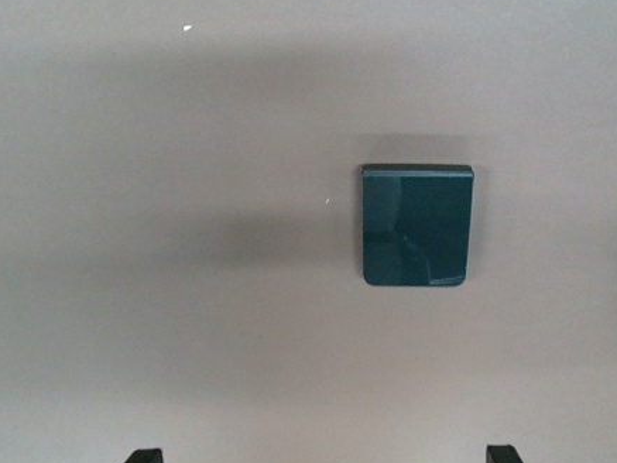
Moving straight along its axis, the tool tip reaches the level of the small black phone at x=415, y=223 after 8.1 in.
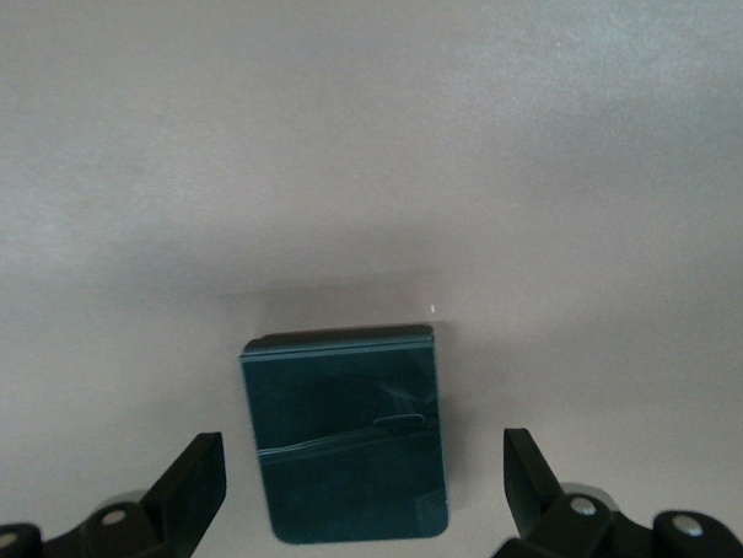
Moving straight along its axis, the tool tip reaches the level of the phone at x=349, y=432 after 0.5 in.
